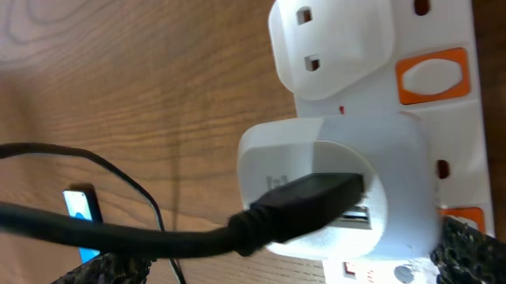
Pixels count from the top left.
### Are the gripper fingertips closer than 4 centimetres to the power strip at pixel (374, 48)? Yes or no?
no

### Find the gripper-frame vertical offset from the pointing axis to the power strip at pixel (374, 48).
6 centimetres up

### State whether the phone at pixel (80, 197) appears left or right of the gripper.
left

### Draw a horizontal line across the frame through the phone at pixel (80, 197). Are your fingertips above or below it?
below

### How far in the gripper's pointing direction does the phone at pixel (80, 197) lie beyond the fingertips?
20 centimetres

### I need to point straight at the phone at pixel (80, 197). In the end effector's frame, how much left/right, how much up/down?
23 centimetres left, 11 centimetres down

